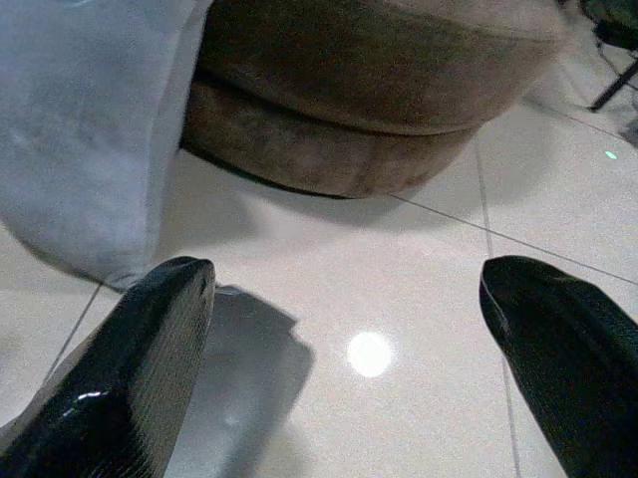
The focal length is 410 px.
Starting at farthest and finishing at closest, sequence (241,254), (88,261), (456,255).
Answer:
(456,255) → (241,254) → (88,261)

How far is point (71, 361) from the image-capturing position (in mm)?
61

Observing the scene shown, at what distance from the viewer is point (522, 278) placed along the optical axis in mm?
83

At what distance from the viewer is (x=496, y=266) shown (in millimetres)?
93

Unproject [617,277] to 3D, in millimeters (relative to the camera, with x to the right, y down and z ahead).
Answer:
(594, 87, 796)

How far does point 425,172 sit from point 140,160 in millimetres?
426

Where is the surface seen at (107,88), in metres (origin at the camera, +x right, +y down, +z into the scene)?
(-0.174, -0.121, 0.337)

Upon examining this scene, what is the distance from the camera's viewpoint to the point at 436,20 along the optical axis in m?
0.384

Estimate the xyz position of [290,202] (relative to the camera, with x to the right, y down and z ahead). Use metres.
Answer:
(-0.042, -0.049, 0.654)

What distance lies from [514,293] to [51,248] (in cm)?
48.5

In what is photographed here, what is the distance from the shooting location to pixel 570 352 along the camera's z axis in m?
0.070

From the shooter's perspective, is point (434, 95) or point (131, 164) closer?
point (131, 164)

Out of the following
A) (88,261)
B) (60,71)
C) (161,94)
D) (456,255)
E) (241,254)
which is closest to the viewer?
(60,71)

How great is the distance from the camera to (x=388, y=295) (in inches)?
24.03

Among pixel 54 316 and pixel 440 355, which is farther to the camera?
pixel 440 355

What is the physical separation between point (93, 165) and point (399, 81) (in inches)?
12.65

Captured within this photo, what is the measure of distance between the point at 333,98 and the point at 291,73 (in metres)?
0.054

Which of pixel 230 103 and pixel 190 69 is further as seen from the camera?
pixel 230 103

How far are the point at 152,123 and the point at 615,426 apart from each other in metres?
0.404

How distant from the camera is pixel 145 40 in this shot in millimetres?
318

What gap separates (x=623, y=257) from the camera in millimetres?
834

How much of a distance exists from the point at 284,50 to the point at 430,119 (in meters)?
0.198

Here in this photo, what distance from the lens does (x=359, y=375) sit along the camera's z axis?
0.524 metres
